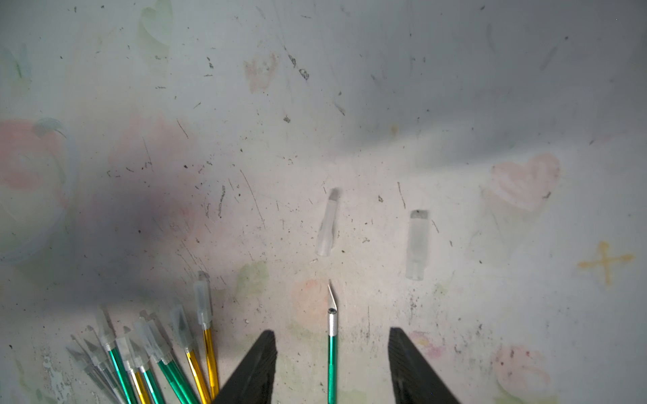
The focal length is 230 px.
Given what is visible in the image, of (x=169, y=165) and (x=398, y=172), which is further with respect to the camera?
(x=169, y=165)

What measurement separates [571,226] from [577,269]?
28mm

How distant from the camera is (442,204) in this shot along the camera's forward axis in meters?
0.16

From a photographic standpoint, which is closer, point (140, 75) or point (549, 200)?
point (549, 200)

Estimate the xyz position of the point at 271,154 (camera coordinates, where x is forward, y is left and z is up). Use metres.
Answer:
(0.187, 0.044, 0.042)

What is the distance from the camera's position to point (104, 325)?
0.926 feet

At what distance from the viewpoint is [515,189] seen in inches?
5.85

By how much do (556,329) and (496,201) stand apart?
0.312 ft

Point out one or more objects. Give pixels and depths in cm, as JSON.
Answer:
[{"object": "green knife", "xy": [332, 349], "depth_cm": 20.4}]

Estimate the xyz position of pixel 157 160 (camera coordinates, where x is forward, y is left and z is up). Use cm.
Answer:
(21.8, 16.2, 4.4)

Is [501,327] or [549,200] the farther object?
[501,327]

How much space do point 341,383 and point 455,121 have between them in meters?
0.23

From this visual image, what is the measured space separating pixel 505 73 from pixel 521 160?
51 millimetres

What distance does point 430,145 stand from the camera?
0.512 ft

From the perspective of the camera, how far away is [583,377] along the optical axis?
159 millimetres

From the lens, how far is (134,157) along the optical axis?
8.82 inches

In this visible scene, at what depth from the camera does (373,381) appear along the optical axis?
0.20 m

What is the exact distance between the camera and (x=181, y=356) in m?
0.27
